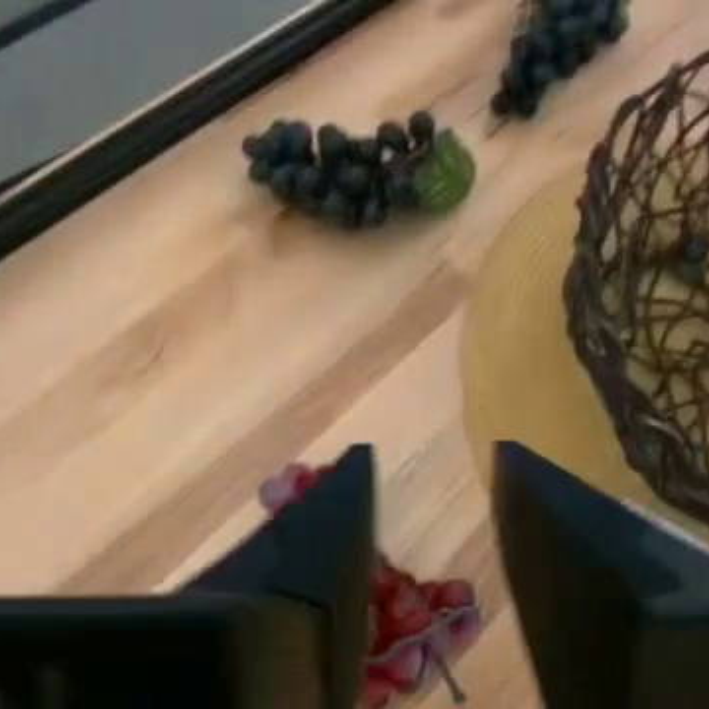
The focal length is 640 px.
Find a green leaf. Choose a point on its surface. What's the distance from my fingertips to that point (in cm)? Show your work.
Where the fingertips would meet: at (433, 472), depth ≈ 11.0 cm
Green leaf: at (450, 170), depth ≈ 39.3 cm
Forward = object depth - fingertip depth = 39.3 - 11.0 = 28.3 cm
Right of the fingertips ≈ 3.6 cm
Down from the fingertips ≈ -13.7 cm
Straight-line distance = sqrt(forward^2 + right^2 + down^2) = sqrt(28.3^2 + 3.6^2 + (-13.7)^2) = 31.6 cm
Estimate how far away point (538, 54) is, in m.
0.44
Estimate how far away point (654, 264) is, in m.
0.40
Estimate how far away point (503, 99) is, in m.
0.45
